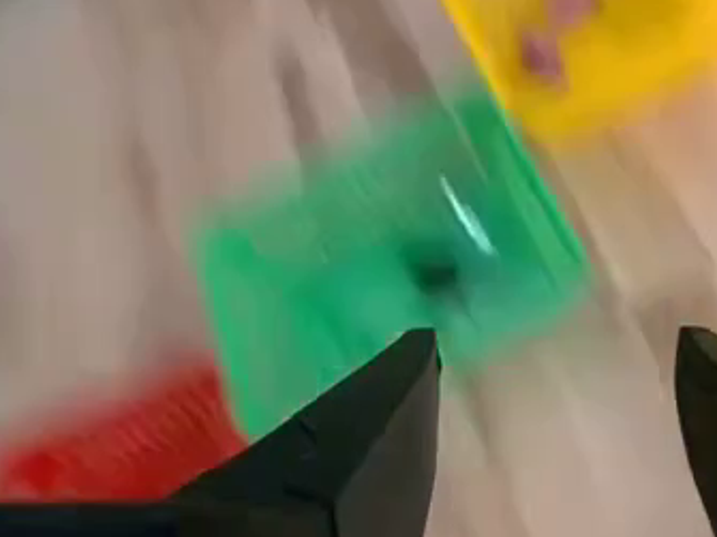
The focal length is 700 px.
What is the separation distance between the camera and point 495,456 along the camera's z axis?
30.0 cm

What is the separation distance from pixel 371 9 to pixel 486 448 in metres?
0.290

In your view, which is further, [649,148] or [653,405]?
[649,148]

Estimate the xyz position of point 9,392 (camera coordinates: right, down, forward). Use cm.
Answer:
(-18.9, 6.8, 43.1)

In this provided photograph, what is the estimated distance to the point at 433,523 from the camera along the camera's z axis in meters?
0.300

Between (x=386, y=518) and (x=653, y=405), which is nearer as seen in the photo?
(x=386, y=518)

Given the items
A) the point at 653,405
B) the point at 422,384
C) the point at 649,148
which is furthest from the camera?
the point at 649,148

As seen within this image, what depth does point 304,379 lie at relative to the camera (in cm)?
33.9

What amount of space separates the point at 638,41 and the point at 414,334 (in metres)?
0.320

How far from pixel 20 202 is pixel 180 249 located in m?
0.139

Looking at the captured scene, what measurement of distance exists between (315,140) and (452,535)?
0.235 meters

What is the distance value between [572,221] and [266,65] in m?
0.237

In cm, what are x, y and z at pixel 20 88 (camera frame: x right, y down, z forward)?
(-23.9, -13.1, 55.1)

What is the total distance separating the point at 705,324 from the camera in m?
0.284

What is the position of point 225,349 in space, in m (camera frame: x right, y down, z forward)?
(-0.053, 0.034, 0.308)

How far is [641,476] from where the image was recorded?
0.272 m

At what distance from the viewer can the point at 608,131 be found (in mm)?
340

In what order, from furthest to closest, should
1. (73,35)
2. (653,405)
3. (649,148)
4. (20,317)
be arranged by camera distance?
(73,35) > (20,317) > (649,148) > (653,405)

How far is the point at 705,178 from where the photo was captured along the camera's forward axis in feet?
1.017

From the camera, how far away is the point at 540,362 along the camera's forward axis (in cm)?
30.8

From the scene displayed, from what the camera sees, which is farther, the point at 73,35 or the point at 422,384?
the point at 73,35

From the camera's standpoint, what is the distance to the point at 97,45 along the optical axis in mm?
539

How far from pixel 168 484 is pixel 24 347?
166 millimetres
